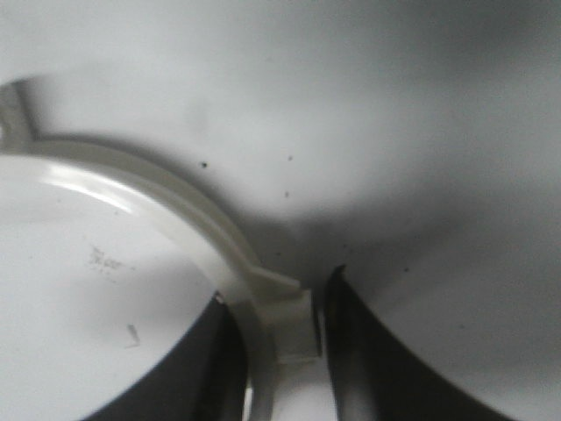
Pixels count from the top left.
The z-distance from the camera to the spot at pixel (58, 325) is 5 inches.
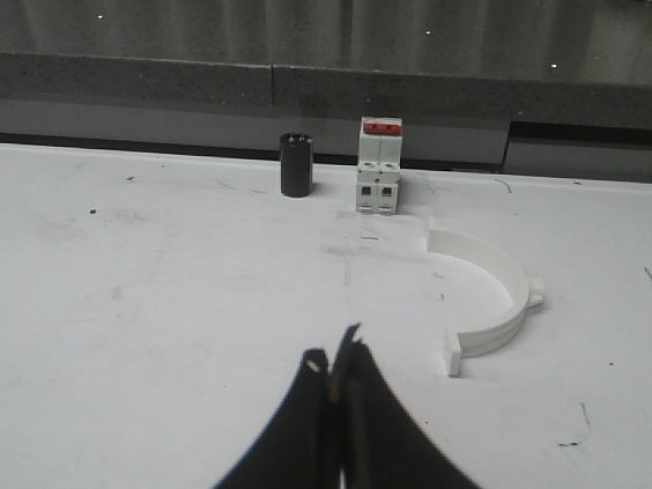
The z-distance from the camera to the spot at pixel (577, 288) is 16 inches.
